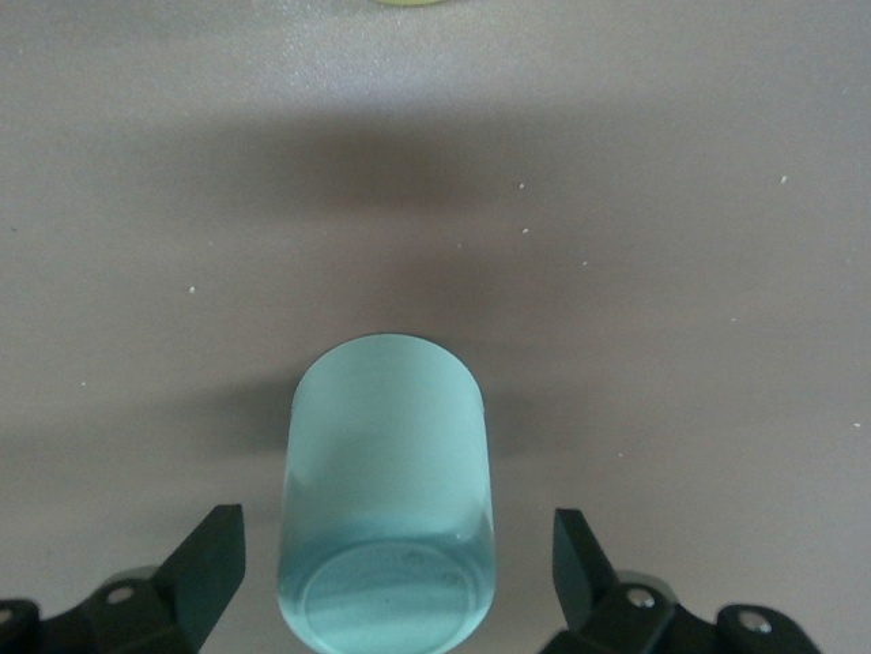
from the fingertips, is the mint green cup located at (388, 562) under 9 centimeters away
Yep
